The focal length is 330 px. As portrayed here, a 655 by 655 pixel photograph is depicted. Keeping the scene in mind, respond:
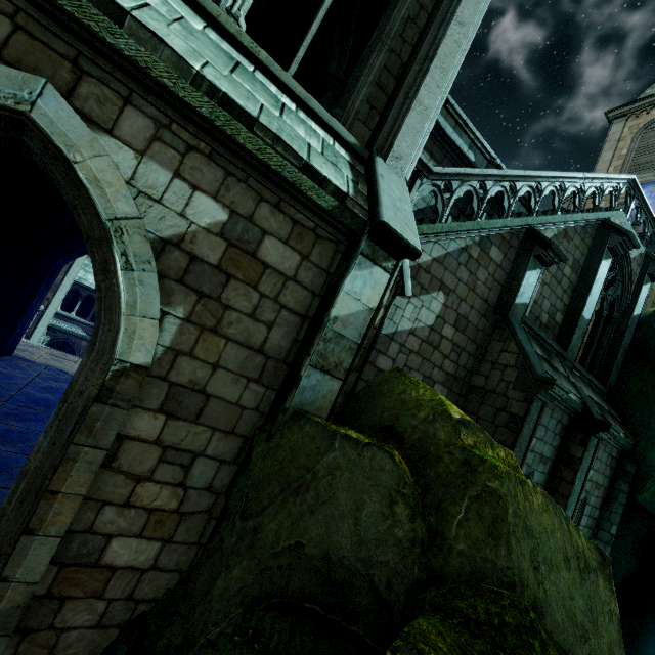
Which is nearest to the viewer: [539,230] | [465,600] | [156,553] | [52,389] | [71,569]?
[465,600]

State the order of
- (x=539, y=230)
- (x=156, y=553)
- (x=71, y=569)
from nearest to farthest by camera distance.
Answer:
(x=71, y=569) → (x=156, y=553) → (x=539, y=230)

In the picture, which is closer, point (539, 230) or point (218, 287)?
point (218, 287)

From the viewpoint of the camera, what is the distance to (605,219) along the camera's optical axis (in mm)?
10094

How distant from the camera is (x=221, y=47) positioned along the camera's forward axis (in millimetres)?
3748

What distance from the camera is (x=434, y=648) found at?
5.93 ft

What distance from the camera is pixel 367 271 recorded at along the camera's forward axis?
4195 mm

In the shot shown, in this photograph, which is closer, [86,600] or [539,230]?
[86,600]

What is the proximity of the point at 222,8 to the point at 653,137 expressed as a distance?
81.1 feet

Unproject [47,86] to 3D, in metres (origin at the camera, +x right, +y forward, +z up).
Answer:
(-2.33, 2.73, 2.01)

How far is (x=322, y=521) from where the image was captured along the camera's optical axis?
2943mm

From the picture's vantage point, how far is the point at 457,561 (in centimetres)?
263

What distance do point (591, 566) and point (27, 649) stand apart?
5.51m

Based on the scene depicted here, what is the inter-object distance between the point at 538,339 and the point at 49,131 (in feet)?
33.2

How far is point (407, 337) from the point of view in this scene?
274 inches

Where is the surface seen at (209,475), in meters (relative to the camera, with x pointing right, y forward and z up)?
(-1.39, 3.84, -1.74)

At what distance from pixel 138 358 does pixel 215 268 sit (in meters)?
1.21

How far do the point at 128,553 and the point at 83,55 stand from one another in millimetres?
4849

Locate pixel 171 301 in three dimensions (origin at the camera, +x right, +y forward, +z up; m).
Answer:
(-1.64, 3.44, 0.27)

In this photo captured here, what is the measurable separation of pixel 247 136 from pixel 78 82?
1468 millimetres

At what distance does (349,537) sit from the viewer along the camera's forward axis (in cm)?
286

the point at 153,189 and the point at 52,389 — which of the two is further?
the point at 52,389

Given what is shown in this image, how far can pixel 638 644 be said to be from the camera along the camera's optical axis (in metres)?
13.7
